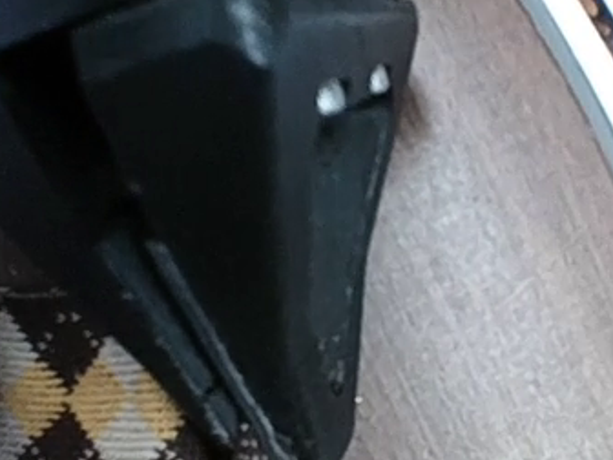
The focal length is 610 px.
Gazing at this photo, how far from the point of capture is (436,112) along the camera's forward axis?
5.10 inches

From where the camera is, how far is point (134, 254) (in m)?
0.08

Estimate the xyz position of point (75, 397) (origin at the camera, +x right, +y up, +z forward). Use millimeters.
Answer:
(-44, -32, 110)

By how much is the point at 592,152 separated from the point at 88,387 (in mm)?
118

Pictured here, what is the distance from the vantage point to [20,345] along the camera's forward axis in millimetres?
112

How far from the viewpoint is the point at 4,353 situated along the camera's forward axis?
11.1 centimetres

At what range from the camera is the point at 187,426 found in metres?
0.11

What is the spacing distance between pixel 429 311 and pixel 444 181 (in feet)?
0.09

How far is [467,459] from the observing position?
0.11 m

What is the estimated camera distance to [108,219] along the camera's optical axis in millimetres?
72

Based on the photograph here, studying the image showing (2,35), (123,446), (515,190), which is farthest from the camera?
(515,190)

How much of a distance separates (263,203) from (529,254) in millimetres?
83

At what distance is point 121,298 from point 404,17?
5.4 cm

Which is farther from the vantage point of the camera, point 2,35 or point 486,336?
point 486,336

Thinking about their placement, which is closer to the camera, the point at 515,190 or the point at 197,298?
the point at 197,298

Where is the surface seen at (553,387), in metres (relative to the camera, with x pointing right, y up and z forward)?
(0.051, -0.032, 0.117)

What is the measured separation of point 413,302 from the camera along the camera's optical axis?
4.73 inches

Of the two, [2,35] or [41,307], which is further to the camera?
[41,307]

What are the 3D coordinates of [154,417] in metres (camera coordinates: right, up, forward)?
(-0.028, -0.034, 0.107)

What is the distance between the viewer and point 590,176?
0.417ft

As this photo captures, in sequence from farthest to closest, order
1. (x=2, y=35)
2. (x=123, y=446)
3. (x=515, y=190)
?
(x=515, y=190)
(x=123, y=446)
(x=2, y=35)
